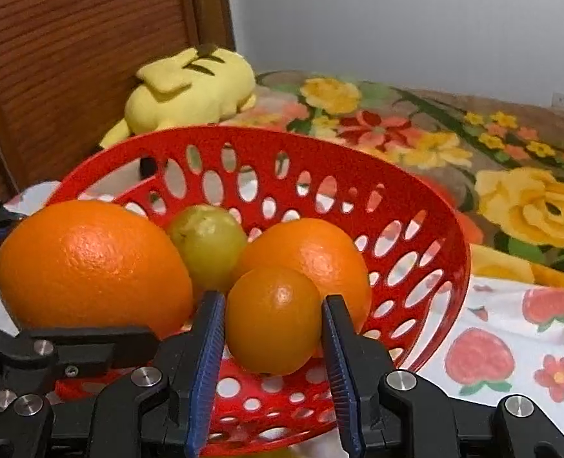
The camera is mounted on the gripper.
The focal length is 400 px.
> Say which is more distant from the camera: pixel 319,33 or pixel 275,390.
Pixel 319,33.
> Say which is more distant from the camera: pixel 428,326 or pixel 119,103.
Pixel 119,103.
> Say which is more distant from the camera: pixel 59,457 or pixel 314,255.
Pixel 314,255.
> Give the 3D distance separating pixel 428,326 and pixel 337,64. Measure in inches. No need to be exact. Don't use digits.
Seventy-eight inches.
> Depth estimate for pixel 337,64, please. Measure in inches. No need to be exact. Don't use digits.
Seventy-eight inches.
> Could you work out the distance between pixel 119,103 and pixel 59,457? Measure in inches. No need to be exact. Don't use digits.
Forty-one inches.
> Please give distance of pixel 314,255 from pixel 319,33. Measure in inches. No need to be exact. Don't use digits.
Seventy-nine inches.
